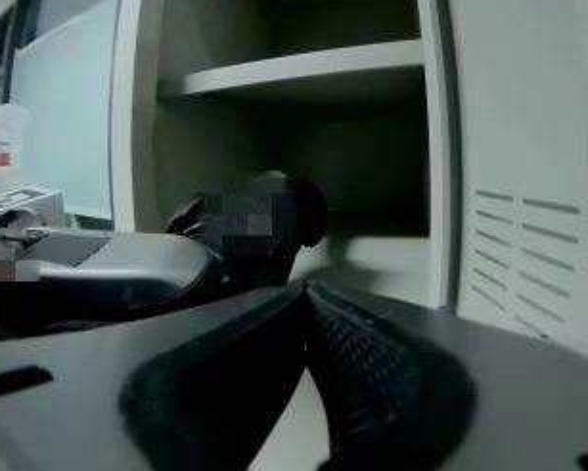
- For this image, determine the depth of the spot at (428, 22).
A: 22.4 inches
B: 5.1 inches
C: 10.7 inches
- B: 5.1 inches
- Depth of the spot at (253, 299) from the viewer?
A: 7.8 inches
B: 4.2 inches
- B: 4.2 inches
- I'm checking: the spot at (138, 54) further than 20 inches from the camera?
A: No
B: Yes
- A: No
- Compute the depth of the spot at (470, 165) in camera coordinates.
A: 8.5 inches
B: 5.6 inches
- B: 5.6 inches
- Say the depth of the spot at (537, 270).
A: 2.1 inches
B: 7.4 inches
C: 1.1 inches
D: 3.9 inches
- D: 3.9 inches
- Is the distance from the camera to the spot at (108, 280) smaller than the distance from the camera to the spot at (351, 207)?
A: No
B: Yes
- B: Yes
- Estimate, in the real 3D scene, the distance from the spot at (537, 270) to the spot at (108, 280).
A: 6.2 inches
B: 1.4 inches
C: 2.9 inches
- A: 6.2 inches
